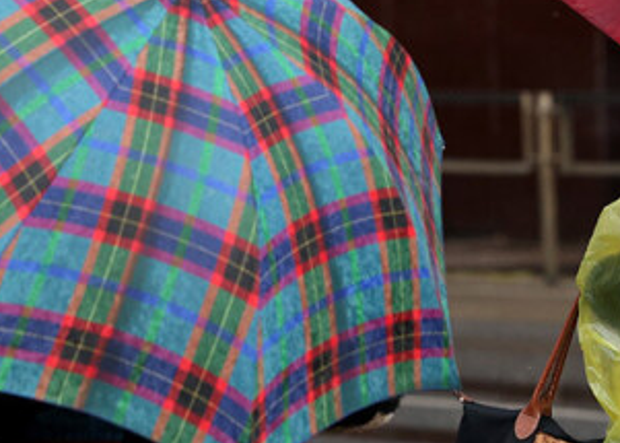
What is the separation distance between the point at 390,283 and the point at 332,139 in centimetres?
23

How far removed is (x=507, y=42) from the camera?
2856 cm

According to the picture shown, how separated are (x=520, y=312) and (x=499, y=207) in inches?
170

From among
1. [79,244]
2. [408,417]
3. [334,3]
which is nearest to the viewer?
[79,244]

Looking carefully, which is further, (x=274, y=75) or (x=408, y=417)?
(x=408, y=417)

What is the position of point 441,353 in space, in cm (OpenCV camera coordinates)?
(19, 19, 546)

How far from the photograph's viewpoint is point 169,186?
4.89 metres

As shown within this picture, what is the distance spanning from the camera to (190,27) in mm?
5086

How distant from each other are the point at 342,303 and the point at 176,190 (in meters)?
0.43

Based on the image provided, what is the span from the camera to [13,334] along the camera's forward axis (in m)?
4.68

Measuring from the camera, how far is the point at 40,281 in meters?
4.72

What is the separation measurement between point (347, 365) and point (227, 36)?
492mm

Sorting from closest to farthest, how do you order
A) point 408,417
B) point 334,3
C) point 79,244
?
point 79,244, point 334,3, point 408,417

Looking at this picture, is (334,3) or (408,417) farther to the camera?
(408,417)

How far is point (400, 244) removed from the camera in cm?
539

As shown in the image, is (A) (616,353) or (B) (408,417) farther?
(B) (408,417)

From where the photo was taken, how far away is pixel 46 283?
4727 mm

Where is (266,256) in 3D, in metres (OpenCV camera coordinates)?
(-0.06, 0.05, 4.99)

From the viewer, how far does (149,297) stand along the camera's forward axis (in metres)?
4.80

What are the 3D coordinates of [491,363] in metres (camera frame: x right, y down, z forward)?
(1.02, 0.80, 20.90)

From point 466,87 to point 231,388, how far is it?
23956 mm

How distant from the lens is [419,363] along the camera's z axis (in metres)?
5.41

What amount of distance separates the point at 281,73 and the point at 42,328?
0.70 metres
